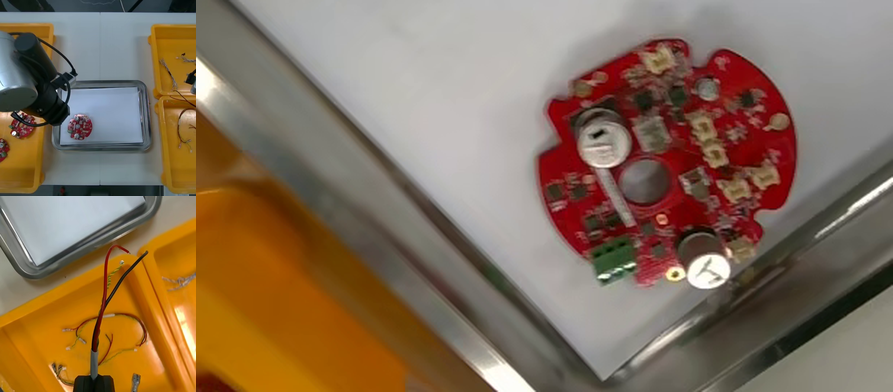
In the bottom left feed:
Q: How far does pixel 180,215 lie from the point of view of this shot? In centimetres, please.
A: That's 27.5 cm.
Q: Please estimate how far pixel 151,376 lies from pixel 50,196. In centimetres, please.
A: approx 39.6 cm
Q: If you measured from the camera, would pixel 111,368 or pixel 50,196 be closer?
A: The closer one is pixel 50,196.
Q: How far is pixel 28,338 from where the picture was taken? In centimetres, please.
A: 32.0 cm or so.
